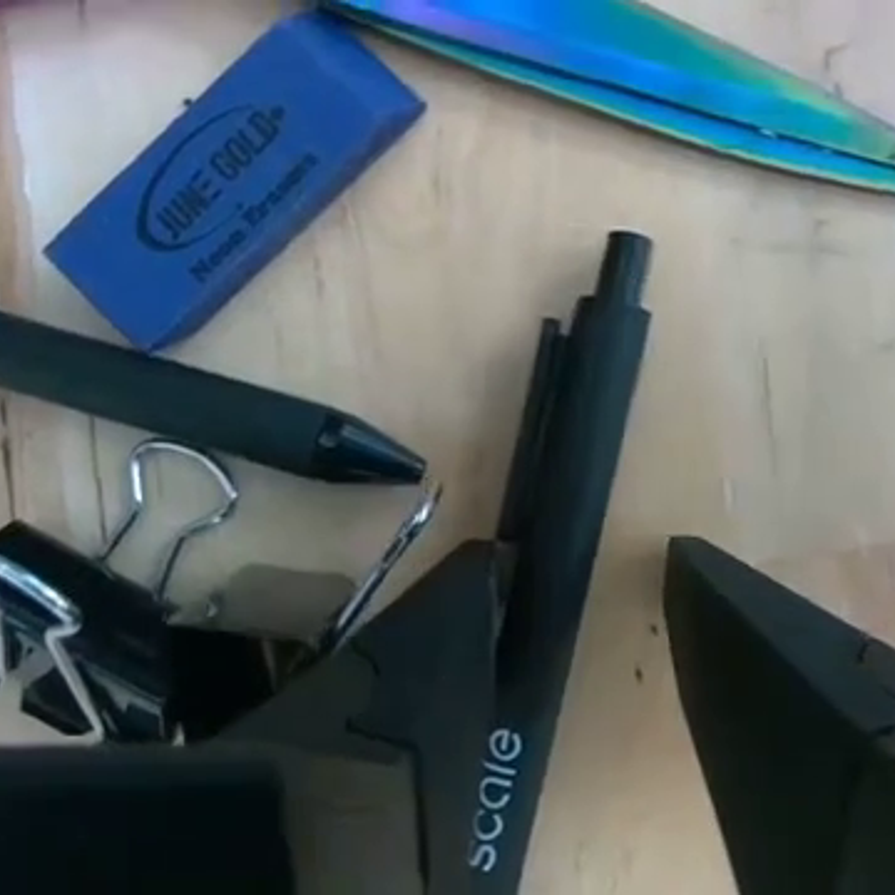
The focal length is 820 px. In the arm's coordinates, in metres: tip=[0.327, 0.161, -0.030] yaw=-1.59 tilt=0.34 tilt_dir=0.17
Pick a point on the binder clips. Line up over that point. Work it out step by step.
Binder clips: pixel (65, 625)
Where the gripper would land: (600, 587)
Error right in the picture ≈ -0.052 m
Error up in the picture ≈ 0.002 m
Picture right, in the arm's axes = (cos(yaw), sin(yaw)) = (cos(-1.59), sin(-1.59)) = (-0.019, -1.000)
Picture up, in the arm's axes = (-sin(yaw), cos(yaw)) = (1.000, -0.019)
Move = error right · picture right + error up · picture up = -0.052 · (-0.019, -1.000) + 0.002 · (1.000, -0.019) = (0.003, 0.052) m
Target = tip + move = (0.327, 0.161) + (0.003, 0.052) = (0.330, 0.213) m
Length of the move = √(0.003² + 0.052²) = 0.052 m
Lined up before moving (within 0.02 m)? 0.052 ≥ 0.02, so no
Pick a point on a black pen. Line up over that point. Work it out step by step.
Black pen: pixel (563, 500)
Where the gripper would land: (600, 587)
Error right in the picture ≈ -0.004 m
Error up in the picture ≈ 0.015 m
Picture right, in the arm's axes = (cos(yaw), sin(yaw)) = (cos(-1.59), sin(-1.59)) = (-0.019, -1.000)
Picture up, in the arm's axes = (-sin(yaw), cos(yaw)) = (1.000, -0.019)
Move = error right · picture right + error up · picture up = -0.004 · (-0.019, -1.000) + 0.015 · (1.000, -0.019) = (0.015, 0.004) m
Target = tip + move = (0.327, 0.161) + (0.015, 0.004) = (0.342, 0.165) m
Length of the move = √(0.015² + 0.004²) = 0.016 m
Lined up before moving (within 0.02 m)? 0.016 < 0.02, so yes
